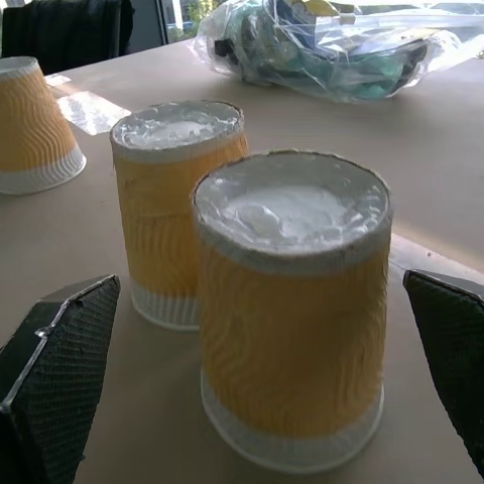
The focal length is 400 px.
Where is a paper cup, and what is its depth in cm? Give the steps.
Location: (33, 155)
Edges: (4, 59), (44, 189)
Apparent size = √((44 − 4)² + (189 − 59)²) = 136 px
Real size ≈ 9.6 cm
Distance = focal length × real size / apparent size = 400 × 9.6 / 136 = 28.2 cm
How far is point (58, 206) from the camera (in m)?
0.284
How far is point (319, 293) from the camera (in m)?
0.094
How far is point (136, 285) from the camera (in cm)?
18.4
